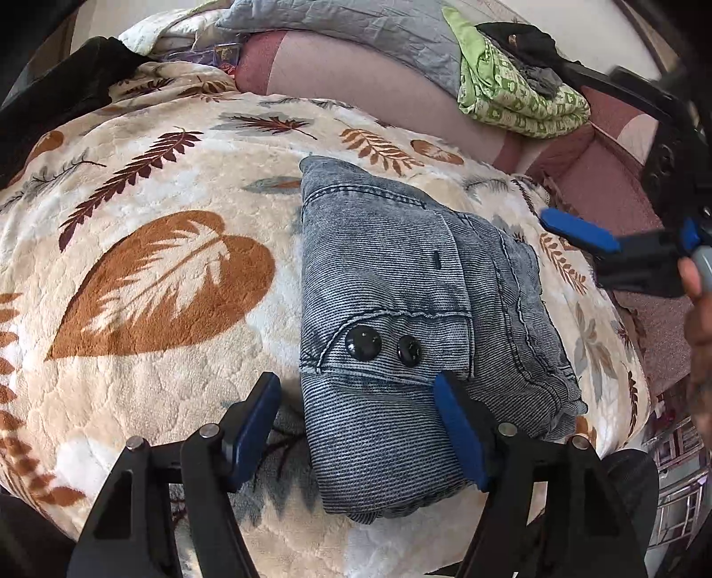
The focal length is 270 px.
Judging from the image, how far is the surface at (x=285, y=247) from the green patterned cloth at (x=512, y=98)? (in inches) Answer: 24.0 inches.
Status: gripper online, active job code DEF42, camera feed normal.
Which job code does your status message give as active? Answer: DEF42
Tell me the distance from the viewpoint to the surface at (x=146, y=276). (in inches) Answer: 5.0 inches.
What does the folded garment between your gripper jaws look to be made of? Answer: Denim
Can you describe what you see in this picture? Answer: A folded grey garment with two dark buttons lies on a cream blanket with a leaf pattern, with black and blue gripper jaws in front of it and more folded cloths at the back.
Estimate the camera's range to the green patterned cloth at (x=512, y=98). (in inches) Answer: 15.5 inches.
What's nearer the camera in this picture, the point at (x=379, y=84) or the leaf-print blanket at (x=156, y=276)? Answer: The leaf-print blanket.
